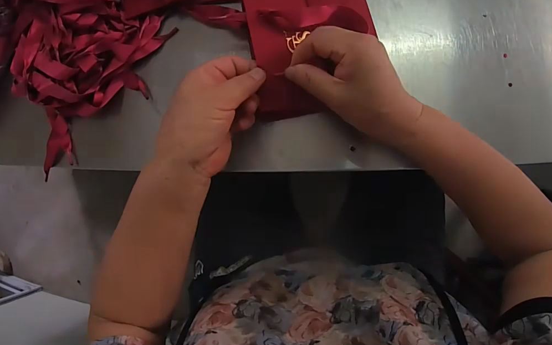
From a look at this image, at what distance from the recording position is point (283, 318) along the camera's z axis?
0.310 m

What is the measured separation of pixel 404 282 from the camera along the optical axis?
33.4cm

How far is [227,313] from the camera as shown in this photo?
294 millimetres

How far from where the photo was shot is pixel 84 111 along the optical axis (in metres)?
0.363

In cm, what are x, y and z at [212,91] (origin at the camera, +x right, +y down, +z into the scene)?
(-5.2, -6.6, 26.9)

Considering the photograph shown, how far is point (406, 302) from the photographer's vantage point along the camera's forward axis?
0.306 metres

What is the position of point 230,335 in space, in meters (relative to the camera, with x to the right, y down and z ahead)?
(-0.037, 0.141, 0.267)

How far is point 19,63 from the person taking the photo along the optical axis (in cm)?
34.3

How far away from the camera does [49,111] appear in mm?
377

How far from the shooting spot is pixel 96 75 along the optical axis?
1.197 ft

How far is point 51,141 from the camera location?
0.385 meters

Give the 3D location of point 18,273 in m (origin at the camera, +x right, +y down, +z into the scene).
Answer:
(-1.396, 0.601, 1.423)
